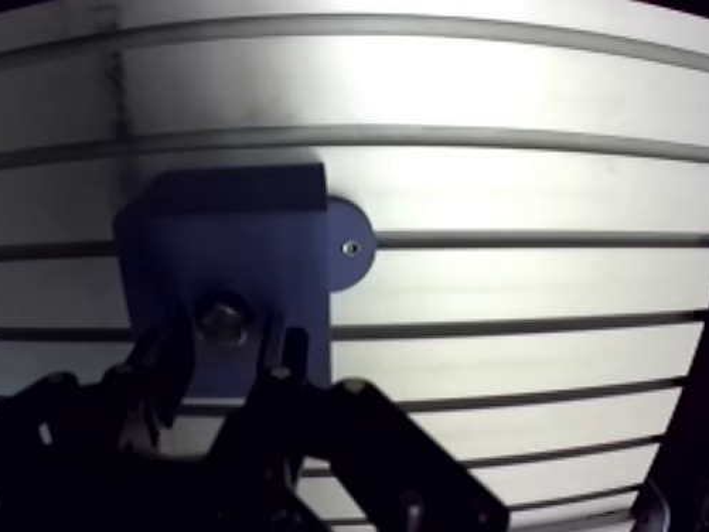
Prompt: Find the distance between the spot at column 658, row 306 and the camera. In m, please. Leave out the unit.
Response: 0.281

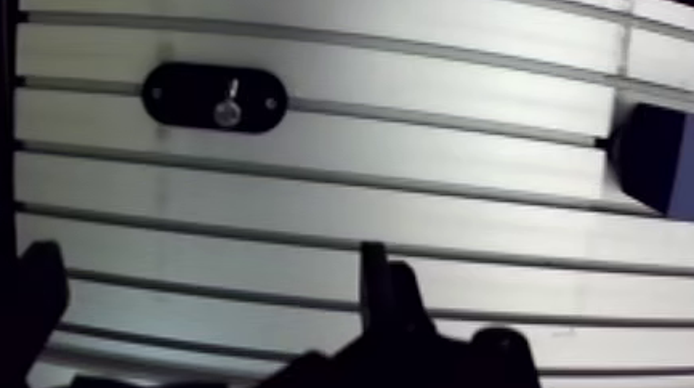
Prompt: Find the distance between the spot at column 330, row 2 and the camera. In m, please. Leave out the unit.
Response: 0.418

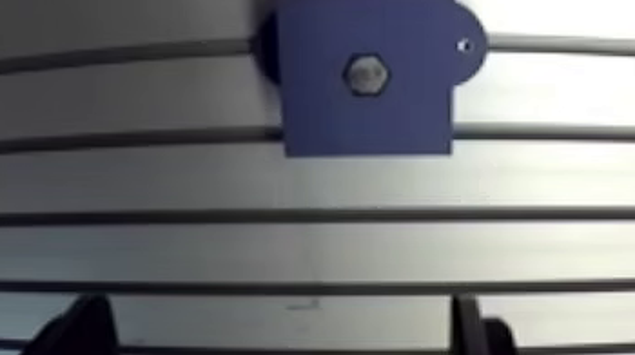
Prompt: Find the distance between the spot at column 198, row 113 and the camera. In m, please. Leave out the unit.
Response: 0.382

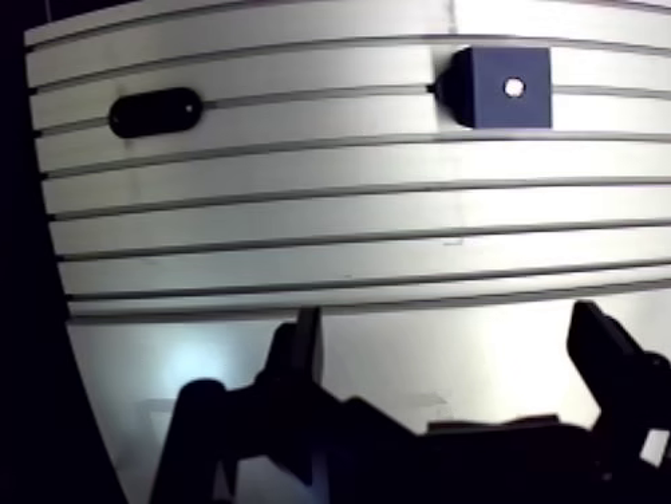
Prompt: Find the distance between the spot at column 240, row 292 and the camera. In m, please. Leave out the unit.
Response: 0.557

